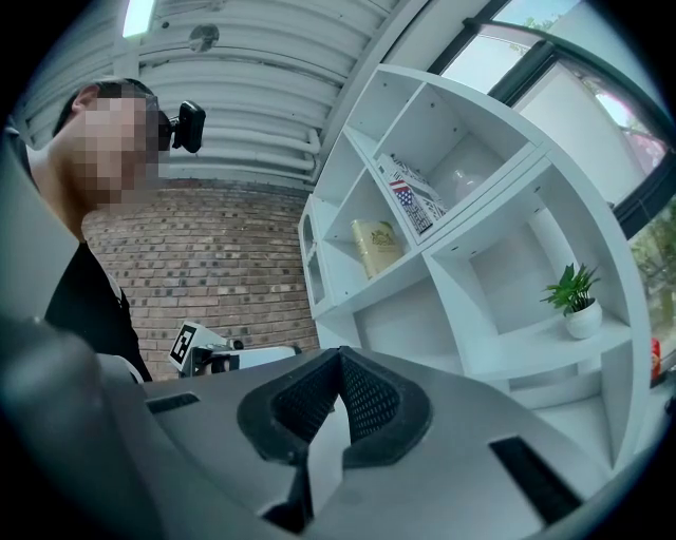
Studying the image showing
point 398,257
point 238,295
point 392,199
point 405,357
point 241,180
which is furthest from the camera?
point 241,180

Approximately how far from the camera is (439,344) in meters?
0.527

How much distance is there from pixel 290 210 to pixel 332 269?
0.891 metres

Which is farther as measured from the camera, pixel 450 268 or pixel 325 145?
pixel 325 145

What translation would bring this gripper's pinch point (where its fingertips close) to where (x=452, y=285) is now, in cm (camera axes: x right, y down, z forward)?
(23.1, -2.3, 17.2)

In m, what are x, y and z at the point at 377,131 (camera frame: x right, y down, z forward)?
(0.166, -0.603, 0.558)

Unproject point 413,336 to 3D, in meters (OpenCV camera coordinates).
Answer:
(0.325, 0.294, 0.636)

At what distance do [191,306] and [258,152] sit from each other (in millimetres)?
1202

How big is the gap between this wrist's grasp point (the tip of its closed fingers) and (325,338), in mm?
771

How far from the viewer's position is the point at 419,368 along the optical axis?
73 mm

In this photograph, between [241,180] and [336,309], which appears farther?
[241,180]

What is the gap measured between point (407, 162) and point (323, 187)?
1.632 feet

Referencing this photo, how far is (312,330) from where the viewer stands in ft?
3.070

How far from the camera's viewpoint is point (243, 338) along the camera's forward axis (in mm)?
749

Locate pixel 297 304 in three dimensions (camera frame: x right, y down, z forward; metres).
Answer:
(-0.262, 0.215, 0.973)

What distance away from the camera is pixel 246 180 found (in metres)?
1.238

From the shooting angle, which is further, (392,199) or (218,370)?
(392,199)

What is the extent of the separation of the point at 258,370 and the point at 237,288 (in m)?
0.955

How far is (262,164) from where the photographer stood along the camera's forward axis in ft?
3.786

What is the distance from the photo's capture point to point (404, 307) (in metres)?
0.683

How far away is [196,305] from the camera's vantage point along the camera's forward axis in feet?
2.298

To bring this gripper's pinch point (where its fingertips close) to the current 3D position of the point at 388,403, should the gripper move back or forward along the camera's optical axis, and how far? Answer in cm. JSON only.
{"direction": "back", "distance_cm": 4.7}

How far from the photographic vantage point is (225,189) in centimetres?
110.2

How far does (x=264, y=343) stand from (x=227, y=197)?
1.139m

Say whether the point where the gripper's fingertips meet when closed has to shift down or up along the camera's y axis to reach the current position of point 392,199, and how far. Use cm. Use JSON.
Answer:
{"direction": "up", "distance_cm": 22.5}

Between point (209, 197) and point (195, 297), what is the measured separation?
817mm

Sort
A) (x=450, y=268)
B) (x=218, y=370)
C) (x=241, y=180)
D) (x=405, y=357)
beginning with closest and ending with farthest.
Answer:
(x=218, y=370) < (x=450, y=268) < (x=405, y=357) < (x=241, y=180)
